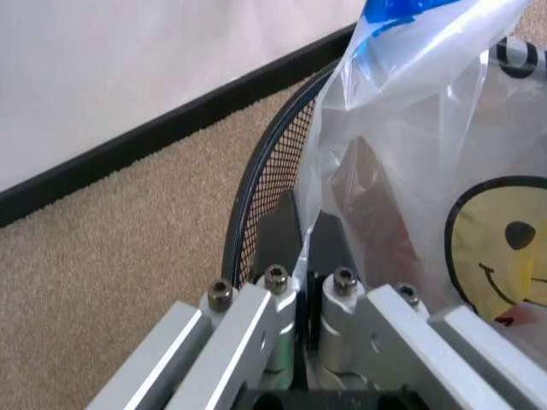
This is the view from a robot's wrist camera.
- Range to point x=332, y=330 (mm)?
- 90 millimetres
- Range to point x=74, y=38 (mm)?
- 336 millimetres
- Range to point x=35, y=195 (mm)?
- 450 millimetres
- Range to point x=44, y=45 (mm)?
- 328 millimetres
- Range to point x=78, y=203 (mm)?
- 471 millimetres
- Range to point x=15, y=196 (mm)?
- 438 millimetres
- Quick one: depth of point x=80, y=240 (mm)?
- 450 millimetres
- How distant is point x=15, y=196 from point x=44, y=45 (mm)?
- 218 millimetres
